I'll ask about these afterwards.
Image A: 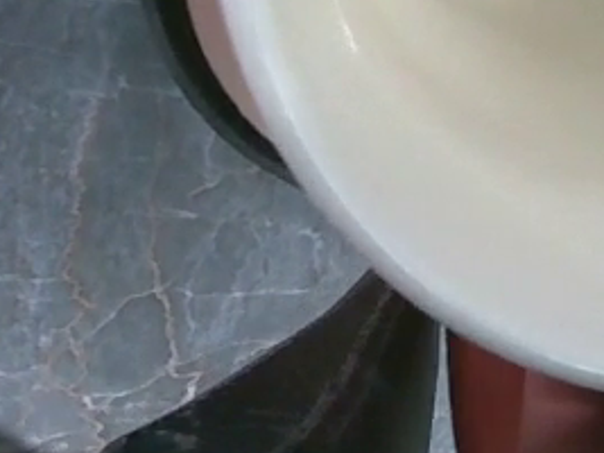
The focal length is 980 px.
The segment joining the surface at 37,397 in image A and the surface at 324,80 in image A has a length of 149 mm.
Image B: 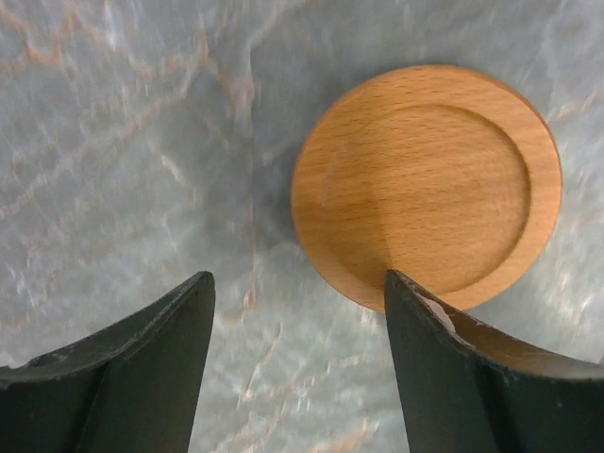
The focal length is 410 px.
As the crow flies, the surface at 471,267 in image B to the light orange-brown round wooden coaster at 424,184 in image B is 34 mm.
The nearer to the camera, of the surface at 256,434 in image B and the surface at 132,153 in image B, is the surface at 132,153 in image B.
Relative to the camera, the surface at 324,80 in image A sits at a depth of 75 mm.
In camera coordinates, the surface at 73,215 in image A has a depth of 191 mm.
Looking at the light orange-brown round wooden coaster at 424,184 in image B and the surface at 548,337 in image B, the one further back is the surface at 548,337 in image B.
